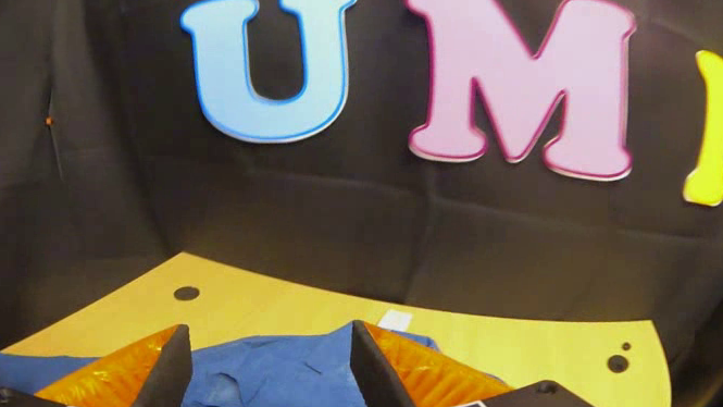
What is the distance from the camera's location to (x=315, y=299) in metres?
0.657

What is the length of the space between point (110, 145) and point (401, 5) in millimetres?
691

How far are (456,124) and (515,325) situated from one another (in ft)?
1.400

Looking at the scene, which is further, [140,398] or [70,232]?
[70,232]

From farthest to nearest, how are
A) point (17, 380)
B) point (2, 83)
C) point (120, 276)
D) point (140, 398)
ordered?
point (120, 276) > point (2, 83) > point (17, 380) > point (140, 398)

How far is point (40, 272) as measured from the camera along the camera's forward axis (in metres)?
0.558

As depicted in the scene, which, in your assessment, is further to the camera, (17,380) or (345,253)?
(345,253)

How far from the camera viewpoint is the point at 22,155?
0.488m

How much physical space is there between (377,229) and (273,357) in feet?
0.975

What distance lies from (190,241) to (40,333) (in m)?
0.426

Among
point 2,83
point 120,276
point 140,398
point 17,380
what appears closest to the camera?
point 140,398

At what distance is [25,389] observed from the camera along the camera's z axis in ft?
0.817

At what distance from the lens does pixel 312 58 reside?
0.509 m

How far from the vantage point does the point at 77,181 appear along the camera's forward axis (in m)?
0.619

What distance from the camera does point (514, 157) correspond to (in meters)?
0.496

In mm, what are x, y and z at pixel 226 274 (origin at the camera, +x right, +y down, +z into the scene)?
(-287, 180, 705)

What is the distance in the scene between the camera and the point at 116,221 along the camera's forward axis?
687mm

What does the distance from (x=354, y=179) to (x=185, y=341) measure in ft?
1.543

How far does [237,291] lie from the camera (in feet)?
2.131

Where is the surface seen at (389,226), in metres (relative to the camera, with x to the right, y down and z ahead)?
(0.050, 0.045, 0.601)

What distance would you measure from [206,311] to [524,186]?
60.1 centimetres

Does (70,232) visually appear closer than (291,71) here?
No

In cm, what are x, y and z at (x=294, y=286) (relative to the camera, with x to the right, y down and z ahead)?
(-13.3, 19.6, 69.2)
